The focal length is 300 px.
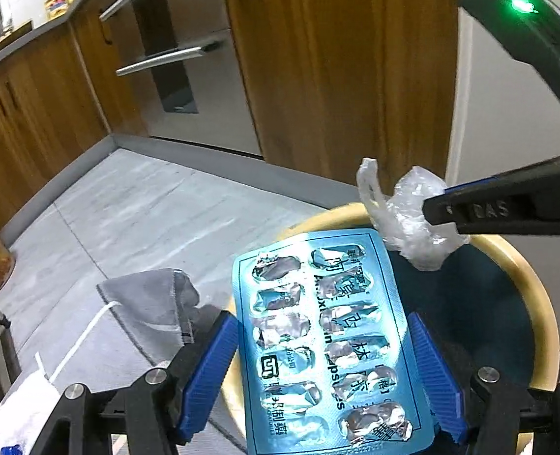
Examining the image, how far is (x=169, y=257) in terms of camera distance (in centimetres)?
68.7

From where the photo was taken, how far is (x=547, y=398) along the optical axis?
1.99 inches

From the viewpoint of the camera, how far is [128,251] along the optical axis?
2.447 ft

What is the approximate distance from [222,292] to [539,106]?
0.579 meters

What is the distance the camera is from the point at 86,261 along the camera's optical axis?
0.764 m

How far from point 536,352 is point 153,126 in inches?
44.53

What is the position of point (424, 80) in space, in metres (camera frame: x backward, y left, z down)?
(-0.350, -0.193, -0.209)

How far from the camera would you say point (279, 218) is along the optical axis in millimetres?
701

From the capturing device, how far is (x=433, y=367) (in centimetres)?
7.8

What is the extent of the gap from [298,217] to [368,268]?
1.875 ft

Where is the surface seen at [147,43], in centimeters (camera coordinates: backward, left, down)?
(-67.5, 38.8, -51.2)

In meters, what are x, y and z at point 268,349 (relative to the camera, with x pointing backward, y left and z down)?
(-0.113, 0.005, 0.048)

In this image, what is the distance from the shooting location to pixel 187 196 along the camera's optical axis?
2.839ft

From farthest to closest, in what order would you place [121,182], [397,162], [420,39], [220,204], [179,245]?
[121,182] → [220,204] → [179,245] → [397,162] → [420,39]

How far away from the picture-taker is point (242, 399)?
0.173 m

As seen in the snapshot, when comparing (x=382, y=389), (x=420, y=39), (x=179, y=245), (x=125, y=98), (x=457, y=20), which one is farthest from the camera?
(x=125, y=98)

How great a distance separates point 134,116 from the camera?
101.6cm

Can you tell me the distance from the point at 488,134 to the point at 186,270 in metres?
0.610

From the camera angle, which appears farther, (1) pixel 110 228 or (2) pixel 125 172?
(2) pixel 125 172

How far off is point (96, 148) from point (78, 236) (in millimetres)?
617

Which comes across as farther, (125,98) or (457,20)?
(125,98)

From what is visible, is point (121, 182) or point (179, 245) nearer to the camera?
point (179, 245)

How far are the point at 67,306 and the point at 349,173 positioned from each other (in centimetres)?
77.7
